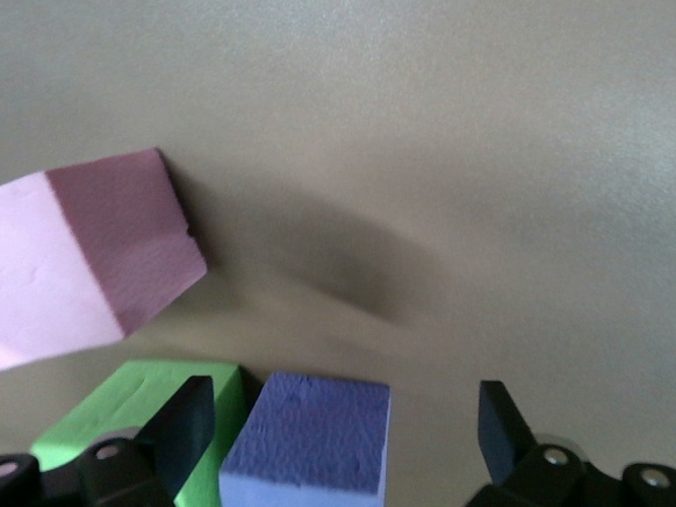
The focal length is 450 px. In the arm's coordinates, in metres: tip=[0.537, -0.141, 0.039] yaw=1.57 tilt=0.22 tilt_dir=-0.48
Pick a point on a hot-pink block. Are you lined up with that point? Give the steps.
Hot-pink block: pixel (99, 251)
Where the gripper would land: (363, 339)
Error right in the picture ≈ -0.080 m
Error up in the picture ≈ 0.059 m
Picture right, in the arm's axes = (cos(yaw), sin(yaw)) = (cos(1.57), sin(1.57)) = (0.001, 1.000)
Picture up, in the arm's axes = (-sin(yaw), cos(yaw)) = (-1.000, 0.001)
Move = error right × picture right + error up × picture up = -0.080 × (0.001, 1.000) + 0.059 × (-1.000, 0.001) = (-0.059, -0.080) m
Goal = tip + move = (0.537, -0.141) + (-0.059, -0.080) = (0.478, -0.221) m
Distance to move = √((-0.059)² + (-0.080)²) = 0.099 m
Lined up (within 0.02 m)? 0.099 ≥ 0.02, so no
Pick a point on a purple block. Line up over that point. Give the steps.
Purple block: pixel (310, 445)
Where the gripper would land: (363, 339)
Error right in the picture ≈ -0.016 m
Error up in the picture ≈ -0.025 m
Picture right, in the arm's axes = (cos(yaw), sin(yaw)) = (cos(1.57), sin(1.57)) = (0.001, 1.000)
Picture up, in the arm's axes = (-sin(yaw), cos(yaw)) = (-1.000, 0.001)
Move = error right × picture right + error up × picture up = -0.016 × (0.001, 1.000) + (-0.025) × (-1.000, 0.001) = (0.025, -0.016) m
Goal = tip + move = (0.537, -0.141) + (0.025, -0.016) = (0.562, -0.157) m
Distance to move = √(0.025² + (-0.016)²) = 0.030 m
Lined up before the move (within 0.02 m)? 0.030 ≥ 0.02, so no
